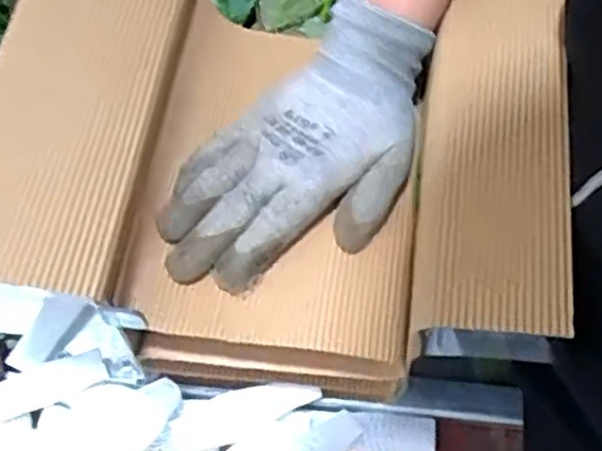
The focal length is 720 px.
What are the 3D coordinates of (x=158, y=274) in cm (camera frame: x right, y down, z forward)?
(-7.4, 2.5, 38.3)

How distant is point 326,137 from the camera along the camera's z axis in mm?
382

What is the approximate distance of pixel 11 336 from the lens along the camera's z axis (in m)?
0.494

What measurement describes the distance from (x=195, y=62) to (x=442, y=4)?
166mm

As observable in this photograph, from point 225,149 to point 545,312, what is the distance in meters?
0.194

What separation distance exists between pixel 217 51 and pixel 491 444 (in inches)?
12.11

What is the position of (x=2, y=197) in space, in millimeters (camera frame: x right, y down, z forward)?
(-133, -13, 331)

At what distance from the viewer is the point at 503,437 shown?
460mm

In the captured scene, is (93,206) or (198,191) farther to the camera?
(198,191)

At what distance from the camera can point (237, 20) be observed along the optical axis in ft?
1.524

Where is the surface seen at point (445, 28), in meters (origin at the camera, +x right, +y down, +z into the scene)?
(0.081, -0.111, 0.390)

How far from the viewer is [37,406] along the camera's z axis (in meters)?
0.457

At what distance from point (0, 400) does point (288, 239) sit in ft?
0.695

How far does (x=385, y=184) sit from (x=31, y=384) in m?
0.254

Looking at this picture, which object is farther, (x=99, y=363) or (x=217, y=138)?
(x=99, y=363)

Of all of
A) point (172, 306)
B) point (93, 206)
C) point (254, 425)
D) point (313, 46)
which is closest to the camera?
point (93, 206)

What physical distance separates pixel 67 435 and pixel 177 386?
0.069 meters

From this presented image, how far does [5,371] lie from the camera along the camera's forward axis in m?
0.470

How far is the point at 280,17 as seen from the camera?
475 mm

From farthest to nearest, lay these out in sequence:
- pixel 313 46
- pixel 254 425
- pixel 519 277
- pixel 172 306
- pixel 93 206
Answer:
pixel 313 46
pixel 254 425
pixel 172 306
pixel 93 206
pixel 519 277

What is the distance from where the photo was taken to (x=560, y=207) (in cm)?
32.6

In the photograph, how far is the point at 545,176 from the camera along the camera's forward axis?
0.336 meters
